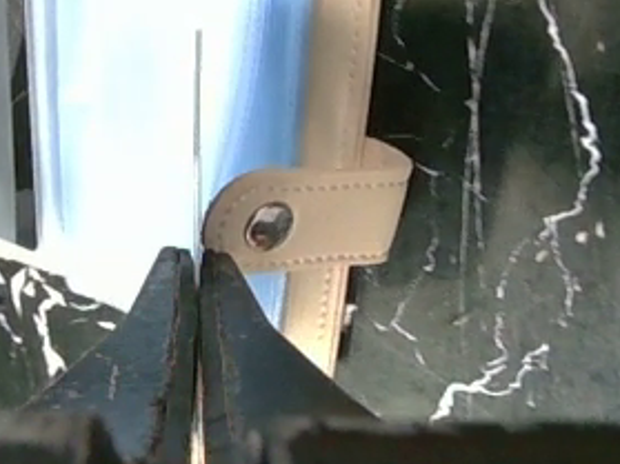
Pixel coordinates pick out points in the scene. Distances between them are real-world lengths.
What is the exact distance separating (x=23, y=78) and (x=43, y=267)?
0.06 meters

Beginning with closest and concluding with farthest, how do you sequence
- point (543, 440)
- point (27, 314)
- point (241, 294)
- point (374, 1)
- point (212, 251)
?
point (543, 440)
point (241, 294)
point (212, 251)
point (374, 1)
point (27, 314)

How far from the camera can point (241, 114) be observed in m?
0.18

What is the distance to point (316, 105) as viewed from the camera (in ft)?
0.57

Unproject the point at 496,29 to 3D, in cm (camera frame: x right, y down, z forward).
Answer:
(3.4, -3.7, 16.2)

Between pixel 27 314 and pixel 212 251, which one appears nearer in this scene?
pixel 212 251

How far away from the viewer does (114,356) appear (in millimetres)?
97

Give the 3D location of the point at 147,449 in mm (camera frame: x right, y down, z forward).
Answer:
(-13, 18, 71)

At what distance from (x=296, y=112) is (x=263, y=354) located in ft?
0.28

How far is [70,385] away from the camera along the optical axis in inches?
3.52

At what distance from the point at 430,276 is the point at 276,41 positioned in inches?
2.35

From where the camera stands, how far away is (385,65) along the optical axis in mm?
175

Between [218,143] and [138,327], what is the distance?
88 mm

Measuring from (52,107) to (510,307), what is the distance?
4.71 inches

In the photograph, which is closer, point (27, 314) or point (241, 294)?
point (241, 294)

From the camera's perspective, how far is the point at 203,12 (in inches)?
7.11

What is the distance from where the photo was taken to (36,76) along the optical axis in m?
0.21

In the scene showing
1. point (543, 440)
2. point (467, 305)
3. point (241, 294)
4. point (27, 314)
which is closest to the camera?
point (543, 440)

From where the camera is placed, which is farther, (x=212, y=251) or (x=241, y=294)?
(x=212, y=251)

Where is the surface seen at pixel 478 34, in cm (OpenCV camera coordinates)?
(3.1, -3.7, 16.4)

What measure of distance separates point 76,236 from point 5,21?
0.06 metres

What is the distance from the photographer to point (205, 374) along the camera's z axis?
0.315ft

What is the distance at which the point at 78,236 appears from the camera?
0.745 ft
